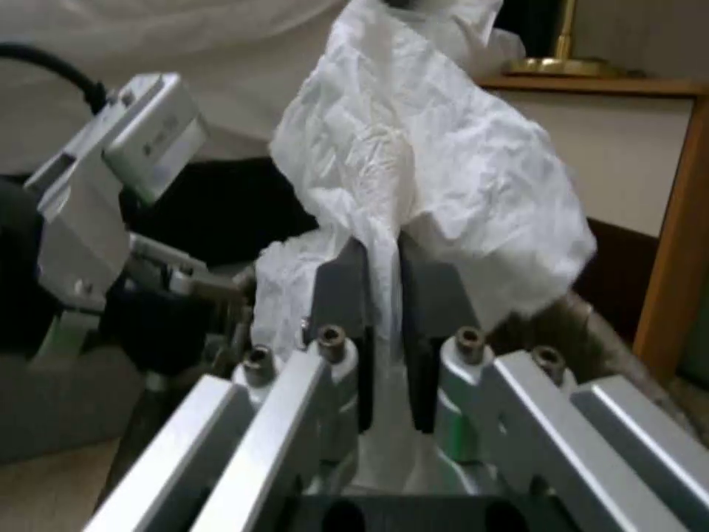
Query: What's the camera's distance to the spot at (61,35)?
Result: 38.2 centimetres
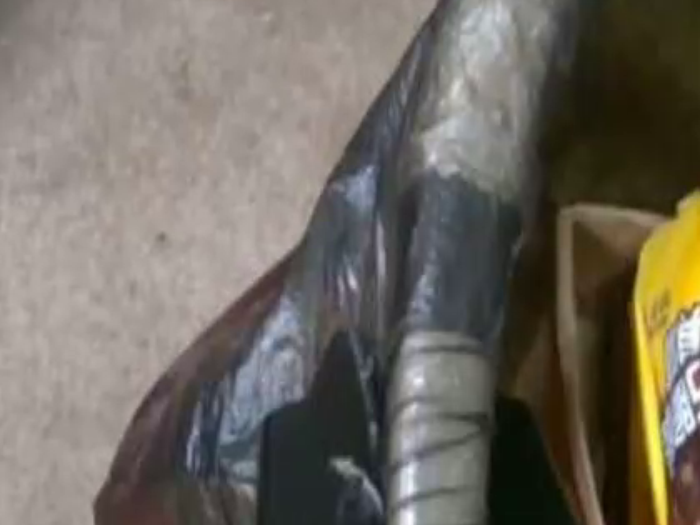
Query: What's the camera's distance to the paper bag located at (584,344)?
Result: 22.7 centimetres
